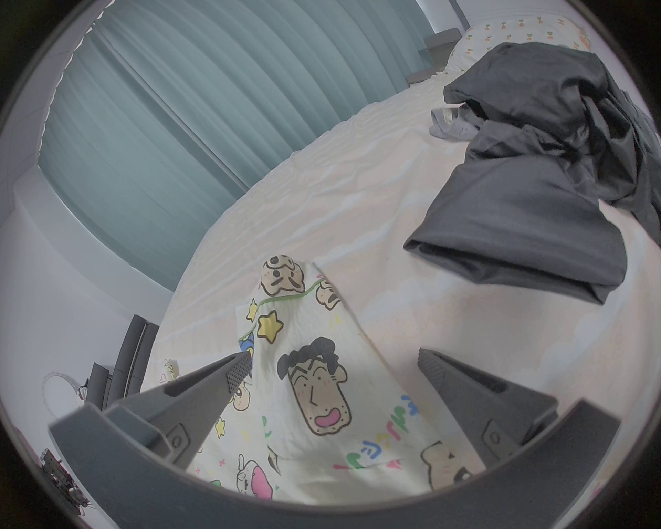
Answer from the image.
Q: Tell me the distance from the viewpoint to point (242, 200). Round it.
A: Looks like 0.81 m.
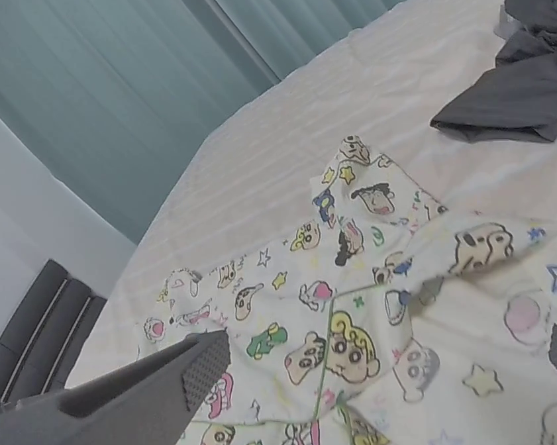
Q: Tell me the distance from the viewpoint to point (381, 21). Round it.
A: Looks like 0.91 m.
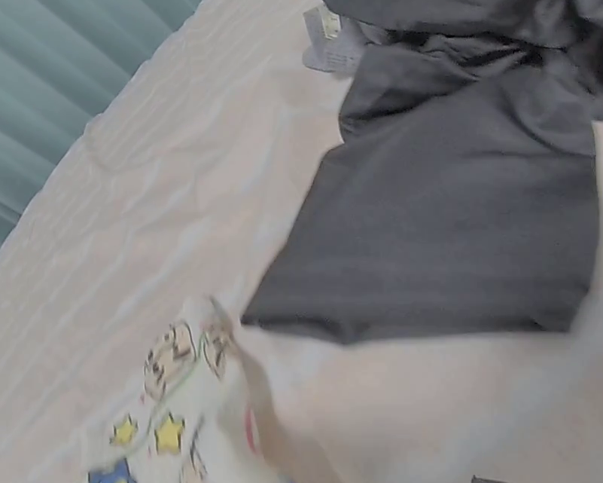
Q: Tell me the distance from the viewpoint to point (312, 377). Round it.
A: Looks like 0.16 m.
